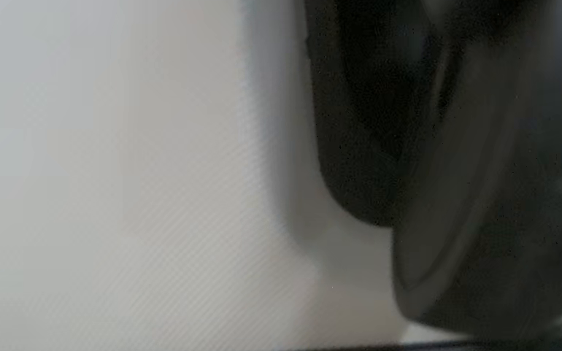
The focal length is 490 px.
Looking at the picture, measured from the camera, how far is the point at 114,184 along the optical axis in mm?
95

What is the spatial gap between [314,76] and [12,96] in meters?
0.056

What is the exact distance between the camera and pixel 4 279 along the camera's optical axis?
0.331 feet

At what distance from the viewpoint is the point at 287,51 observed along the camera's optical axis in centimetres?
8.6

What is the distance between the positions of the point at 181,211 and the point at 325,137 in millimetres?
30

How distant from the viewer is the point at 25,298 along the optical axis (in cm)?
10.0

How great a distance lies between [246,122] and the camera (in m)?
0.088

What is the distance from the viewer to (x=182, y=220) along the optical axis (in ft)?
0.305

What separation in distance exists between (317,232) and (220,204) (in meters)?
0.018

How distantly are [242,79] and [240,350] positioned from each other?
48mm

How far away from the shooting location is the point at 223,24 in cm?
8.6

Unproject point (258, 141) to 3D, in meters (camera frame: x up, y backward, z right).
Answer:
(0.005, -0.088, -0.004)

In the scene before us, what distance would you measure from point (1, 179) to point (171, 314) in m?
0.041

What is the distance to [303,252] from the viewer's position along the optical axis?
91 millimetres

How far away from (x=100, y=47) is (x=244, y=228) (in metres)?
0.039

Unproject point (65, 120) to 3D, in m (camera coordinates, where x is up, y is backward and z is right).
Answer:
(0.009, -0.094, -0.040)

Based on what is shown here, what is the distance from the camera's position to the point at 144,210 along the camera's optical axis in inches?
3.71

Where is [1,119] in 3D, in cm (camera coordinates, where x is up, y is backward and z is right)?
(0.9, -9.6, -5.2)
